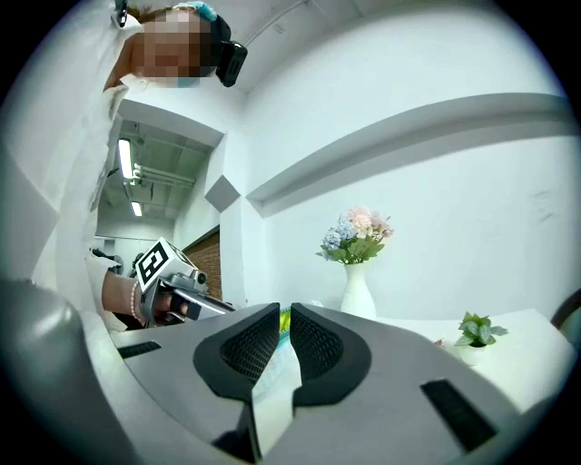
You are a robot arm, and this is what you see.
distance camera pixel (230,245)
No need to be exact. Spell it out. Thirty-nine inches
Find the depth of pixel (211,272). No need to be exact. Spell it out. Sixty-nine inches
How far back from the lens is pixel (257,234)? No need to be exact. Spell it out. Thirty-eight inches
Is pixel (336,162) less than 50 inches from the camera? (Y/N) Y
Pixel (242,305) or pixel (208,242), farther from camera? Pixel (208,242)
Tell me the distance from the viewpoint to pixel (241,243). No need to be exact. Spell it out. Thirty-five inches
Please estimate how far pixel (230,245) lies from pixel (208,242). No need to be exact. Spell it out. Forty-four inches
